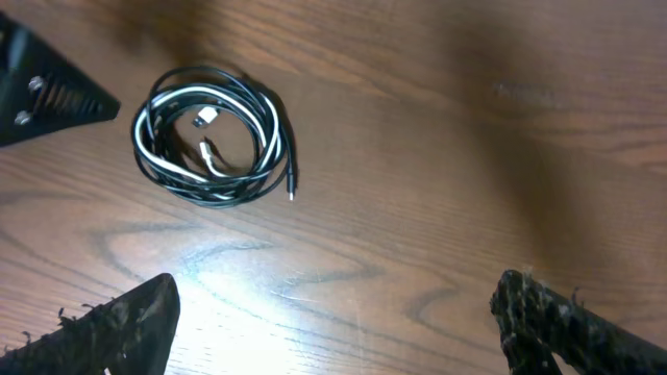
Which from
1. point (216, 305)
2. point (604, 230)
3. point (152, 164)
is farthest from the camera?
point (604, 230)

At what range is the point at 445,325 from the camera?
0.355 m

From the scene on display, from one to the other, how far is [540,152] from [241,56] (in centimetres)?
34.1

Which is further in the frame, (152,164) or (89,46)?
(89,46)

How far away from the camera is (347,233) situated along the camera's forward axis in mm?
354

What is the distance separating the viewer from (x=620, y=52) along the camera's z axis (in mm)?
383

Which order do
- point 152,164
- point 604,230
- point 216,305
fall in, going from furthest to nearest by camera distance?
point 604,230
point 216,305
point 152,164

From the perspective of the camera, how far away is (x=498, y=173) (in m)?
0.367

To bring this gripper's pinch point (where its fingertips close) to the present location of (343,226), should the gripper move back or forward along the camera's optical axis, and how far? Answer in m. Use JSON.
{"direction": "forward", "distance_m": 0.259}

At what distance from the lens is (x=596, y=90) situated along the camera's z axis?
379 mm

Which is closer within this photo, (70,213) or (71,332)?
(71,332)

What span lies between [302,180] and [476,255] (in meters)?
0.202

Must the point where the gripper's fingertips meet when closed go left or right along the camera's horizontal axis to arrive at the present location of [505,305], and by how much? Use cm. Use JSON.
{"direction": "right", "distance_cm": 5.1}

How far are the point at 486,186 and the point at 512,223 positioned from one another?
4.9 cm

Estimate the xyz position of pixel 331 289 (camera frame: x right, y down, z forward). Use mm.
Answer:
(2, 107, 350)

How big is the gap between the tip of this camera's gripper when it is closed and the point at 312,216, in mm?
258

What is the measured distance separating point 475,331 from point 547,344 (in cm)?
31.5

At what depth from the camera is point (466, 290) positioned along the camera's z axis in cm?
35.8

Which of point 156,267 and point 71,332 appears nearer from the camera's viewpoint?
point 71,332

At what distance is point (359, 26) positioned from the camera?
1.200ft

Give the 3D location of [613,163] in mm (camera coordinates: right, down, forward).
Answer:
(317, -26, 375)

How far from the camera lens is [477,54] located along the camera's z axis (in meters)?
0.372

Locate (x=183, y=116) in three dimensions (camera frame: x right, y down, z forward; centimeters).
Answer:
(-15.2, -7.3, 35.0)

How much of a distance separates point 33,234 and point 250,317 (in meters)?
0.232

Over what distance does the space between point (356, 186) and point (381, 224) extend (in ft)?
0.156

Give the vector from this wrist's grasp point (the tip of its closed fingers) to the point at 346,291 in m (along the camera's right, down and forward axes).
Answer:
(0.017, 0.074, 0.256)

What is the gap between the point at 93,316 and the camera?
0.071 metres
